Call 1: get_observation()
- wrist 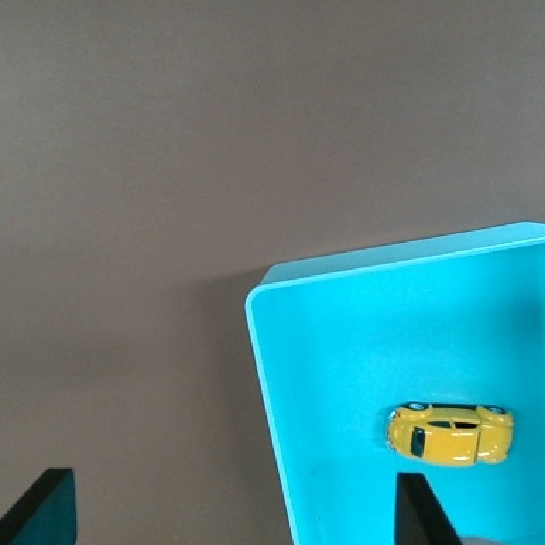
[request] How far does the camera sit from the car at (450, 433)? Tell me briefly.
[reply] Estimated at 44.9 cm.
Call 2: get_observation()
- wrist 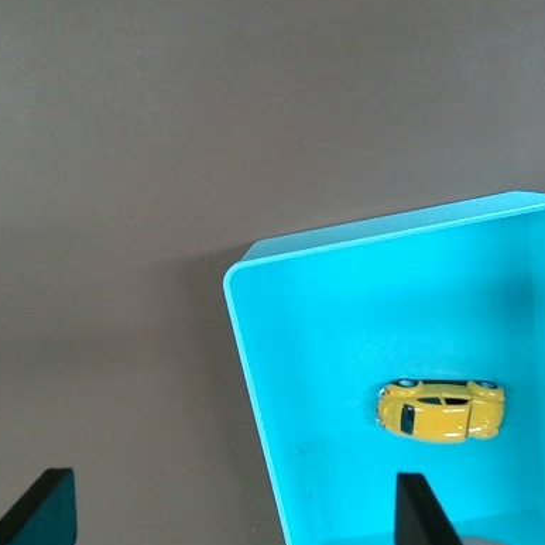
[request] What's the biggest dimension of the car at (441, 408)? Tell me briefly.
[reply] Roughly 10.3 cm at its longest.
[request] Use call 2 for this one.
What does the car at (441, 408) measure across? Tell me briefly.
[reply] Around 4.8 cm, I'd say.
